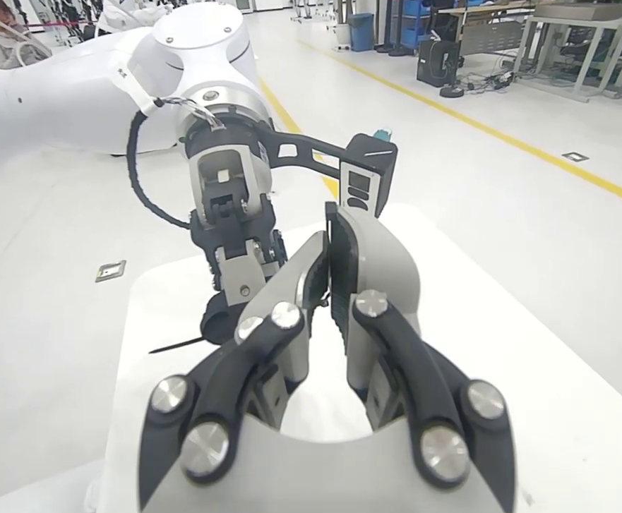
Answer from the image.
The spot at pixel (75,241) to the table at (484,339), how far? Give it in feet. Return JSON.
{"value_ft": 7.2}
Any idea how far the spot at pixel (481,246) is from the spot at pixel (458,91)? Give it in feet. Return JSON.
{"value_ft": 7.9}
what depth is the table at (484,339) at
Give it in feet. Return JSON.
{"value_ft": 1.5}
